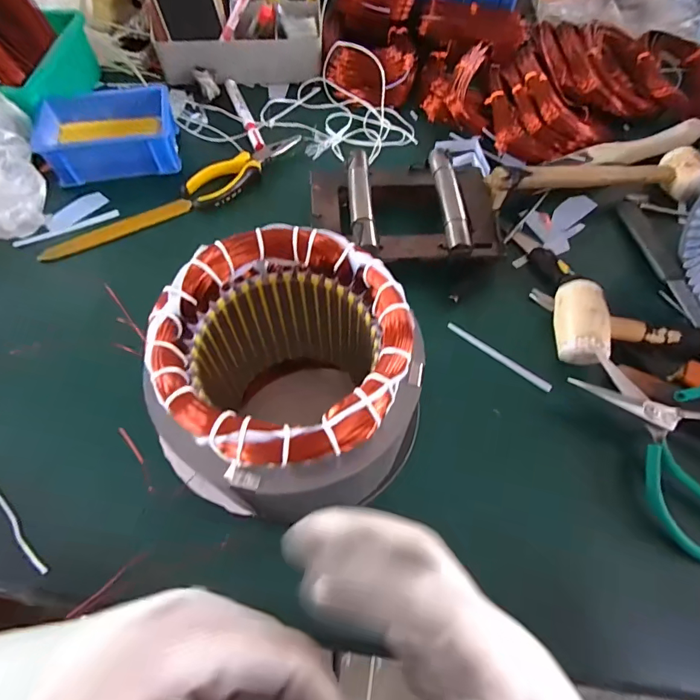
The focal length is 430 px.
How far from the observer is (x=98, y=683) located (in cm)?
14.0

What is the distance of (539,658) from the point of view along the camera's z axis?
0.531 feet

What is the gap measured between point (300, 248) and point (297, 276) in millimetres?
25

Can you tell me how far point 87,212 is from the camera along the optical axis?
19.65 inches

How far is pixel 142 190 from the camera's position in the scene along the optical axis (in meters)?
0.582

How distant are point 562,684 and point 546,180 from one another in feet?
1.548

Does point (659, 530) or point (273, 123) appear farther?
point (273, 123)

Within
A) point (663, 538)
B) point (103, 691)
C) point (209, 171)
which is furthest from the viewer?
point (209, 171)

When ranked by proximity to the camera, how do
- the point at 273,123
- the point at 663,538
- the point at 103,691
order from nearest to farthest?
the point at 103,691
the point at 663,538
the point at 273,123

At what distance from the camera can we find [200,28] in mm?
568

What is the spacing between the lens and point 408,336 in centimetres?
21.8

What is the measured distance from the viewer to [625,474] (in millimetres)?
375

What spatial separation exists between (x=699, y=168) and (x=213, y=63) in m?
0.624

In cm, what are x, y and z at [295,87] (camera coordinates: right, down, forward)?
(-7.7, -37.2, 61.2)

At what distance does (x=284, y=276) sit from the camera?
27.5 cm

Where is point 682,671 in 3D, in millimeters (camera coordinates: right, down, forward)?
(252, 243, 326)

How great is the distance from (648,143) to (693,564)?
19.05 inches

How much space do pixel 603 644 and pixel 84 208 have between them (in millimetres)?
666

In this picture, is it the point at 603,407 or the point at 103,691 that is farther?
the point at 603,407

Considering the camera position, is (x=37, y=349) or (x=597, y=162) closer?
(x=37, y=349)

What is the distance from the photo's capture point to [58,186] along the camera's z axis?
0.510 m

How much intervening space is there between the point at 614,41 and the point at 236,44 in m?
0.563

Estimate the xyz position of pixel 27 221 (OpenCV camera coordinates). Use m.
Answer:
(-0.344, -0.137, 0.460)
